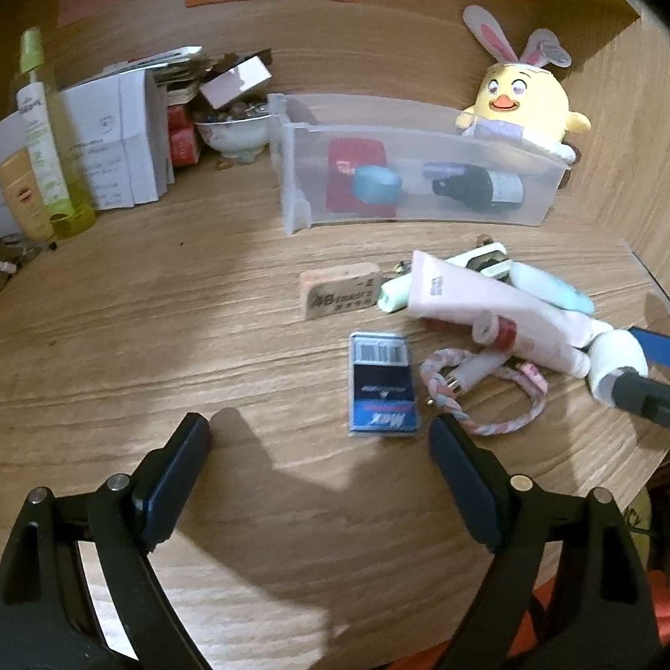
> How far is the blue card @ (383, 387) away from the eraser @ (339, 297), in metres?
About 0.05m.
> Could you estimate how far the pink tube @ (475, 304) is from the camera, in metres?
About 0.14m.
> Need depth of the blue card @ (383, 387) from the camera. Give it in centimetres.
About 13cm.
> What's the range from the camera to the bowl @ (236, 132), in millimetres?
About 271mm.
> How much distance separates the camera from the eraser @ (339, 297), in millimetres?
About 154mm.
